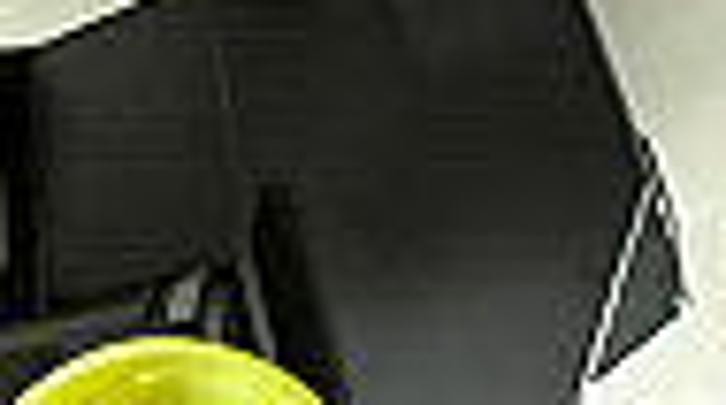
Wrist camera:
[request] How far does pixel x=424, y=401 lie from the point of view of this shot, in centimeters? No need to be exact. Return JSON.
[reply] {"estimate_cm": 40}
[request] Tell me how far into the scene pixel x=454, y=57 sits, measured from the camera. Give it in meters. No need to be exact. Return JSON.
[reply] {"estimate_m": 0.45}
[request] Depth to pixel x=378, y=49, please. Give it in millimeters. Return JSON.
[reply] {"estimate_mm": 457}
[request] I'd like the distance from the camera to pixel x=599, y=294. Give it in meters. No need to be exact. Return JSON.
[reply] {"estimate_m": 0.39}
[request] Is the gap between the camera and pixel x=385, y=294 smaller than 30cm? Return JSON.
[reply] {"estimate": false}
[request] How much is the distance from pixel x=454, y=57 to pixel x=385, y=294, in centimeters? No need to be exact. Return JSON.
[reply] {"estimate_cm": 15}
